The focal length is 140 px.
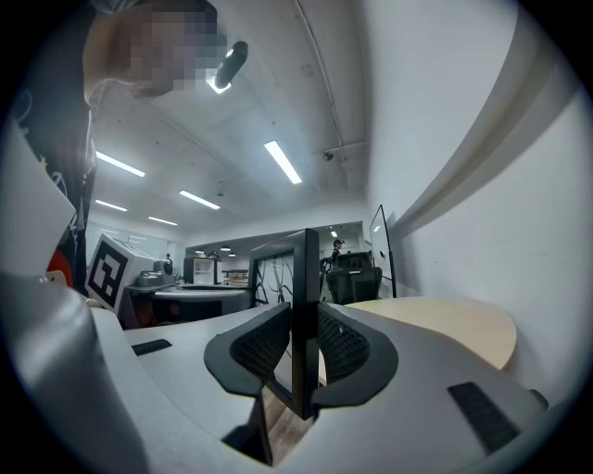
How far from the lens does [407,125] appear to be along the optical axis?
716 millimetres

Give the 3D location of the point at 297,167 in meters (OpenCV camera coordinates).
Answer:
(-0.060, -1.510, 2.917)

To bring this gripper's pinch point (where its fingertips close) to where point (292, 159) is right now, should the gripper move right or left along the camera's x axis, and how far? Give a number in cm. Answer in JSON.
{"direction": "left", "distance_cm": 16.6}

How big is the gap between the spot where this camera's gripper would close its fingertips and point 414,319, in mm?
771

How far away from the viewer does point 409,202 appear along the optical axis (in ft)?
3.353

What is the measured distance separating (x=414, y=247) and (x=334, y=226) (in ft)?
8.145

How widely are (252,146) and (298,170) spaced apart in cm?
113.6

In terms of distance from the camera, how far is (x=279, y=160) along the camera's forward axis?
2.180 meters

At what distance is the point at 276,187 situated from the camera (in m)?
3.728

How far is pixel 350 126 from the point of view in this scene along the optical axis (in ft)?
5.974

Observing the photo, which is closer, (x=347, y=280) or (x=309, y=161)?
(x=347, y=280)

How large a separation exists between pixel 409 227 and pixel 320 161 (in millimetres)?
2162

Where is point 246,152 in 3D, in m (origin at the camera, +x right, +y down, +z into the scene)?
(-1.131, -1.713, 2.532)

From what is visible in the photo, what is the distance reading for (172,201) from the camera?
13.086 feet

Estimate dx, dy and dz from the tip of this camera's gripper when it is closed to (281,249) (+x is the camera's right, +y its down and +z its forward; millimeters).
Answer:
(-11, -39, 24)

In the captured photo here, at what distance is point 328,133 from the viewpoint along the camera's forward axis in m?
2.085

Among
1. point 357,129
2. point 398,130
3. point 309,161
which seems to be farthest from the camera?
point 309,161

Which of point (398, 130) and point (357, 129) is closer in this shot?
point (398, 130)

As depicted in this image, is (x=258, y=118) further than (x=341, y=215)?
No

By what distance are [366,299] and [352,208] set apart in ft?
9.002

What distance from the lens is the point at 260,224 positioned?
170.89 inches

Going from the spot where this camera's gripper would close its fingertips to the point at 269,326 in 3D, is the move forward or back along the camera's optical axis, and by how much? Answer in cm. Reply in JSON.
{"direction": "back", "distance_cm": 2.7}

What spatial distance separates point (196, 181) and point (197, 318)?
14.802 feet

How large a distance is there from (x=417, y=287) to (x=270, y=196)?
4.130 meters

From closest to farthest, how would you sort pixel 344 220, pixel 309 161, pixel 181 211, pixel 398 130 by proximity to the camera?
pixel 398 130 → pixel 309 161 → pixel 344 220 → pixel 181 211

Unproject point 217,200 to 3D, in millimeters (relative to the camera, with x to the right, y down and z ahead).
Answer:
(-2787, -1153, 4187)

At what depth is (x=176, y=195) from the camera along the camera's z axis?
3.720 metres
